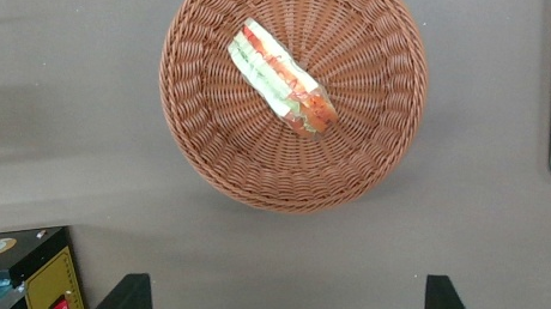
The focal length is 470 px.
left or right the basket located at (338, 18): Right.
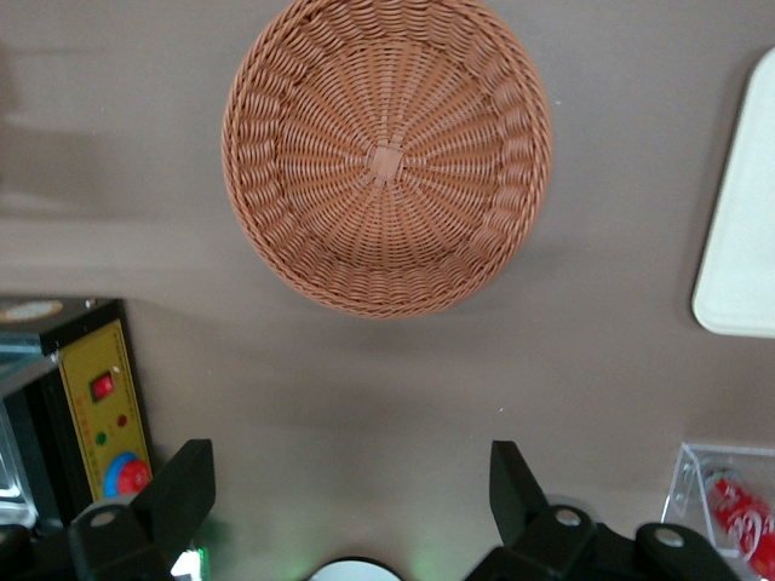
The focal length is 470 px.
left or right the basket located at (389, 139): Right.
